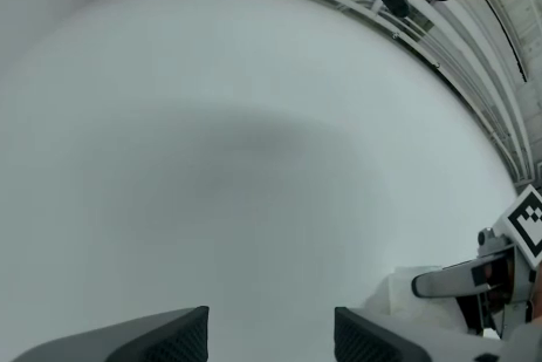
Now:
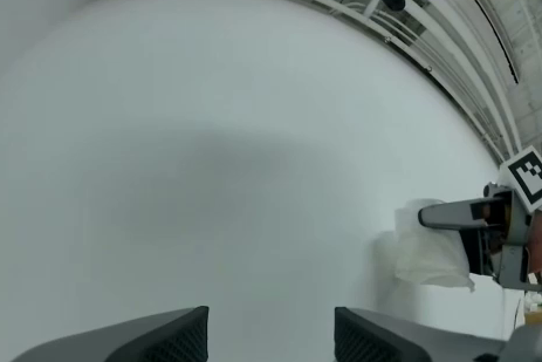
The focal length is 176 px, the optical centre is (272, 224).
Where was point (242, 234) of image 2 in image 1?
[253, 224]
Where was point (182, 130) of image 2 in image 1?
[194, 122]
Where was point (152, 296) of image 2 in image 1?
[163, 283]
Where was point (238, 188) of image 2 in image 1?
[249, 178]
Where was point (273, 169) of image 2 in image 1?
[283, 161]
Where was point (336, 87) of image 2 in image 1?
[345, 83]
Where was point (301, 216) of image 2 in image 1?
[310, 207]
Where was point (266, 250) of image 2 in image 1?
[276, 239]
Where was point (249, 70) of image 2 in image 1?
[259, 65]
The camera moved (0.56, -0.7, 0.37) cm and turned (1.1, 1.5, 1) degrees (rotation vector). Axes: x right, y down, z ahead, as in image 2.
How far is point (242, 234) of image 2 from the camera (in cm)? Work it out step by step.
Match in image 1: (253, 224)
Lens distortion: small
Corrected for the turn = (253, 224) rotated by (-1.1, -1.5, -1) degrees = (248, 228)
Parallax in x = 248 − 242 = 6 px, too small to triangulate
Depth ≈ 17.3 cm
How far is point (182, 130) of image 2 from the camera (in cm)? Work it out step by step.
Match in image 1: (194, 122)
Lens distortion: too large to triangulate
Depth ≈ 18.2 cm
